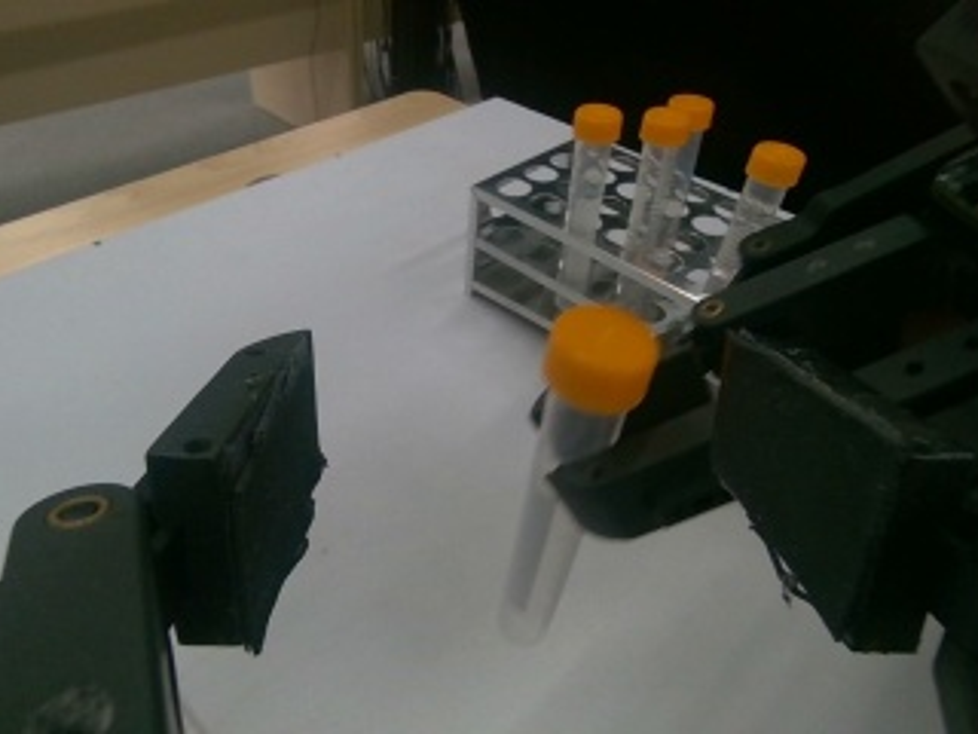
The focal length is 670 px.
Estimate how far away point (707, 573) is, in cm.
27.3
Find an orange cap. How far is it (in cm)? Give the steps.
Position in the image: (603, 350)
Opposite edges: (548, 341), (649, 375)
Apparent span = sqrt((649 - 548)^2 + (375 - 341)^2) = 107 px
True span: about 2.1 cm
Depth = focal length * true span / apparent span = 670 * 2.1 / 107 = 13.1 cm
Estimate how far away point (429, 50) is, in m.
1.487
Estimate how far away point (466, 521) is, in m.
0.287
